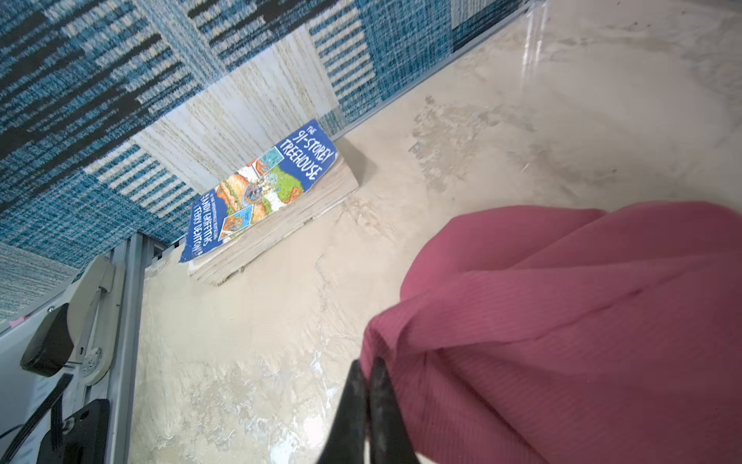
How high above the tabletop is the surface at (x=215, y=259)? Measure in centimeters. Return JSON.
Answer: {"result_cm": 3.3}
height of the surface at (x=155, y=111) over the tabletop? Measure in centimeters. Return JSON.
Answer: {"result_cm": 10.9}
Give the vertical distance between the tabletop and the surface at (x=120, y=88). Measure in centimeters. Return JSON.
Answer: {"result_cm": 14.3}
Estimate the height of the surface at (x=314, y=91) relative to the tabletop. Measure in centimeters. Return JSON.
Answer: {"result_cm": 2.7}
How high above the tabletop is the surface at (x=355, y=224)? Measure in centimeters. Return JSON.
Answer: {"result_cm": 0.0}
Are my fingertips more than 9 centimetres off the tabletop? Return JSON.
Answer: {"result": true}
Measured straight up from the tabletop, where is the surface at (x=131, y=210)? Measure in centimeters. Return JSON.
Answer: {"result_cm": 3.1}
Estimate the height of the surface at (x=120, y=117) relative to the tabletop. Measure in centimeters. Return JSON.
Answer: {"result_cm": 12.2}
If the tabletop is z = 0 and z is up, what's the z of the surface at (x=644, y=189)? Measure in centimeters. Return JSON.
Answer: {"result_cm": 0.0}
